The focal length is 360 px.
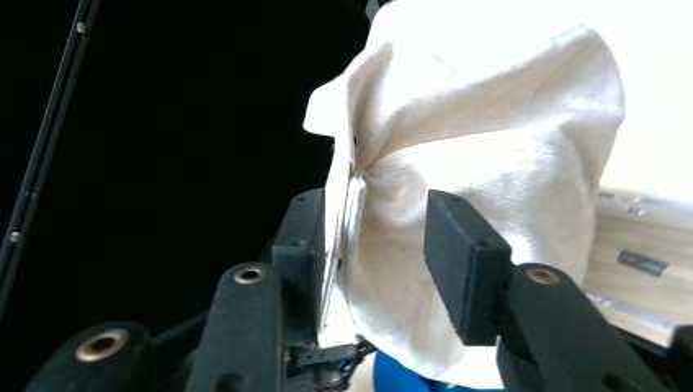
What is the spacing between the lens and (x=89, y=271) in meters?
1.01

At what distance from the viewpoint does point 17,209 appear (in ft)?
2.87

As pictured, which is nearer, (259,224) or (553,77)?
(553,77)

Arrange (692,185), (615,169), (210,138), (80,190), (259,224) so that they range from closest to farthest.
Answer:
(692,185) → (615,169) → (80,190) → (210,138) → (259,224)

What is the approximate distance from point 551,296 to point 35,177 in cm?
116.6

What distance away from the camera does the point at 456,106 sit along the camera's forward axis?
0.427 ft

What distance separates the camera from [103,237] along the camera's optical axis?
40.04 inches

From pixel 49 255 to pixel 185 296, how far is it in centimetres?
39.8

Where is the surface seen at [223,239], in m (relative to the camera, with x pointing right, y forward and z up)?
(-0.431, 1.248, -0.153)

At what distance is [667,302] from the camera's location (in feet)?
0.77

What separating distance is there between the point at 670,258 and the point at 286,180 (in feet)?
4.03

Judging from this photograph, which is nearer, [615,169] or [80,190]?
[615,169]

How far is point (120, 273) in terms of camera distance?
1.06 m

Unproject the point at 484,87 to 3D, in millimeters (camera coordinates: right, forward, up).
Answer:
(51, 129, 40)

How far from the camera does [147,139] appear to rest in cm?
105.6

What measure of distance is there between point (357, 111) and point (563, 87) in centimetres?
9.1

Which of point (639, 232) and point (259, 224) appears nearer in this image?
point (639, 232)

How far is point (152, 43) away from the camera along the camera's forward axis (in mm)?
1029

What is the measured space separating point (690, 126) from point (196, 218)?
3.926ft

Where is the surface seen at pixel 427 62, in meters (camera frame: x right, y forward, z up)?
(0.030, 0.129, 0.048)

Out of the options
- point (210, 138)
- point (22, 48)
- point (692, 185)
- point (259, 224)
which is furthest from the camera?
point (259, 224)

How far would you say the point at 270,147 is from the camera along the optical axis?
1.32 m

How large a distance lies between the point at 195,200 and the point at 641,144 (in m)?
1.16
